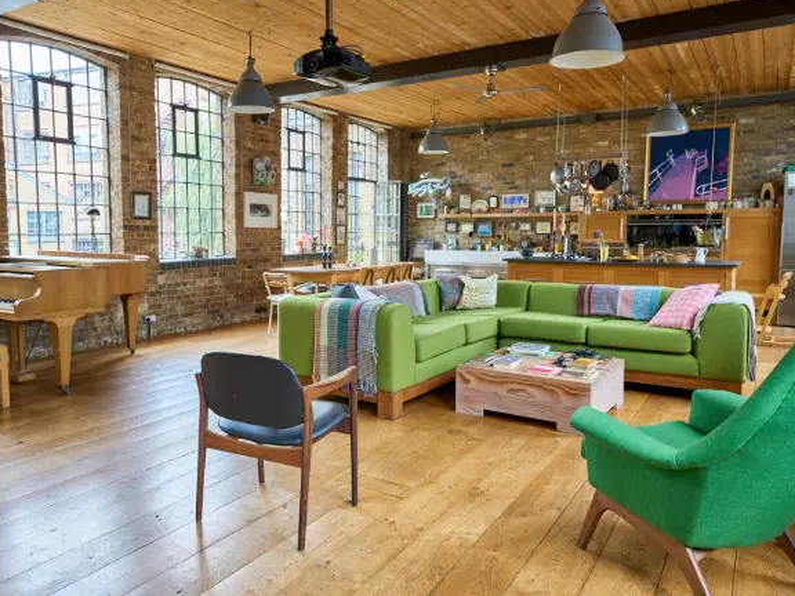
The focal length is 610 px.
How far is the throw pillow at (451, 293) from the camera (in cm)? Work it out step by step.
Edge pixels: (450, 276), (450, 310)
Actual size ≈ 34.5 cm
Size in pixels = 310 - 276 = 34 px
Depth = focal length * actual size / size in pixels = 610 * 34.5 / 34 = 619.0 cm
